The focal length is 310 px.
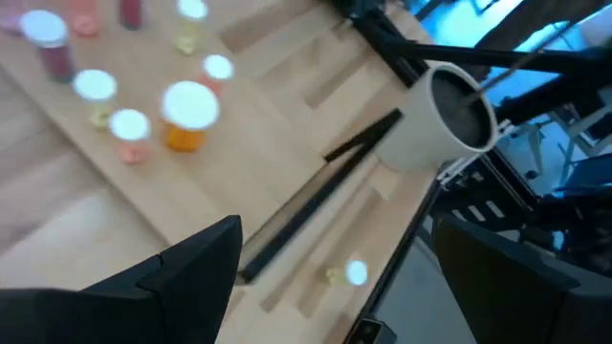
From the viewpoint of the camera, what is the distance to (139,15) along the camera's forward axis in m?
0.317

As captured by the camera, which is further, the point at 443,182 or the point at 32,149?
the point at 443,182

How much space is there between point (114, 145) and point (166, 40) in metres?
0.135

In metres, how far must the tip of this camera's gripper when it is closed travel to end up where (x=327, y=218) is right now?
0.312

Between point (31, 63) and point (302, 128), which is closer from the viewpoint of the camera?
point (31, 63)

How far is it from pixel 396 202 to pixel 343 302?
0.178 m

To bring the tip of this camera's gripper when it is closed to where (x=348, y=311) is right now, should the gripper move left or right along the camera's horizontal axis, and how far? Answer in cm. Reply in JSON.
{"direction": "right", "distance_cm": 4.0}

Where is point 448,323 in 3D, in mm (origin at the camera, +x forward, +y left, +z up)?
(1480, -669, -716)

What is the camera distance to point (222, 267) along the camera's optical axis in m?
0.087

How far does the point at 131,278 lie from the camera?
2.47 inches

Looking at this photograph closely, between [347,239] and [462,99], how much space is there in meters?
0.257

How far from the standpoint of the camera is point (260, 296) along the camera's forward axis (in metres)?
0.349

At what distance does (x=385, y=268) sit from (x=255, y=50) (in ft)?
1.197

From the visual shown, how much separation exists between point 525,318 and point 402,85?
1.862 ft

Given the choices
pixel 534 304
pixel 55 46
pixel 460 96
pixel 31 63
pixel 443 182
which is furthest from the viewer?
pixel 443 182

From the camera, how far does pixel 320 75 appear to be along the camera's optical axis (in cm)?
49.1

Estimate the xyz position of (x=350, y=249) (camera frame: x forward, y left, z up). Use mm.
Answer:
(421, -56, -102)

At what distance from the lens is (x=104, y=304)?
4.6cm

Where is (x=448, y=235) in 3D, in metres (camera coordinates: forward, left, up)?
(0.095, -0.043, -0.019)

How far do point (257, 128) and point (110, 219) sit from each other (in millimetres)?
176

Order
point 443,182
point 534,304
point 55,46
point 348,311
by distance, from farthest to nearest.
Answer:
point 443,182, point 348,311, point 55,46, point 534,304

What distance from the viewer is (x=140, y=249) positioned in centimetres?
30.8

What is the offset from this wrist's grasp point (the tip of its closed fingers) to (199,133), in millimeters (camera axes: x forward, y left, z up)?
(166, 108, 56)

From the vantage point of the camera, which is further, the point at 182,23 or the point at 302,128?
the point at 302,128

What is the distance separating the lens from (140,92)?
1.012 feet

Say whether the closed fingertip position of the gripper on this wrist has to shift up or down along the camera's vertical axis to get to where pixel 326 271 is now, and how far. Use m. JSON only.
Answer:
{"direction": "down", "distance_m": 0.105}

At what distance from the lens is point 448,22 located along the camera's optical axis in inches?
94.98
